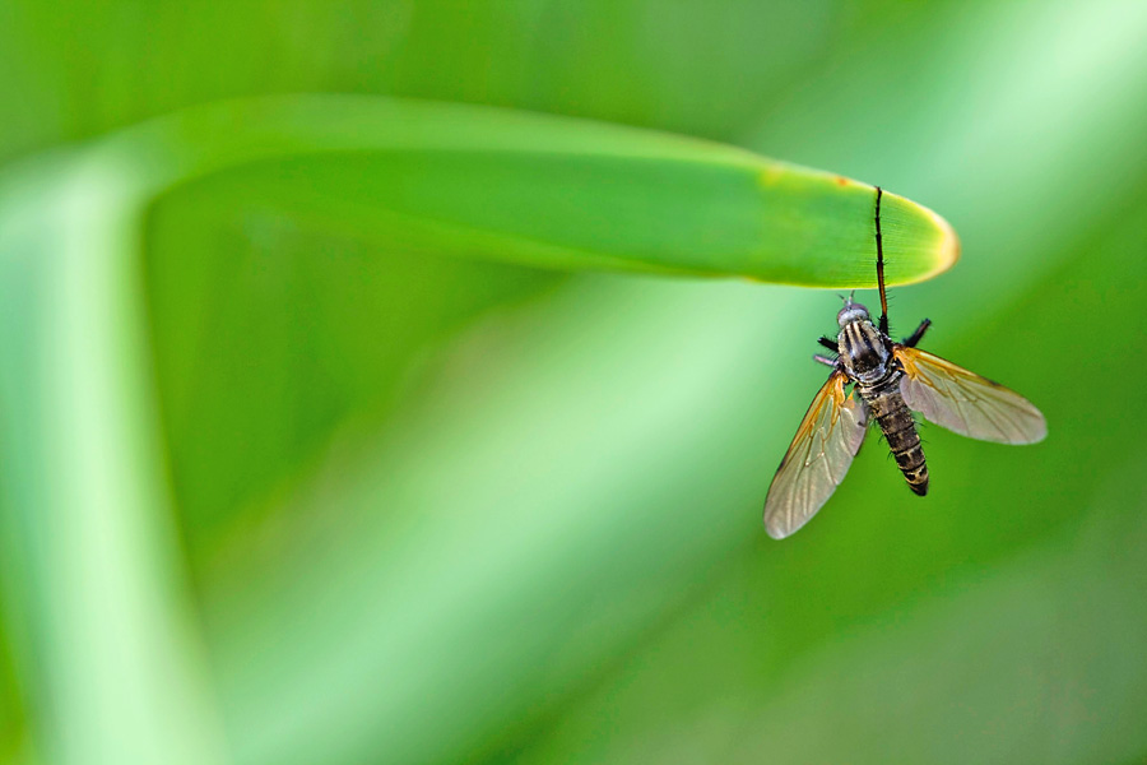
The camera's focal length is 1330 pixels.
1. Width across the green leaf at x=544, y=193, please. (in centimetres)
0.7 centimetres
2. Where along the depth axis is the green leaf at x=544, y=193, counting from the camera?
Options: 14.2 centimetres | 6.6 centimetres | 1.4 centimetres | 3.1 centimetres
6.6 centimetres
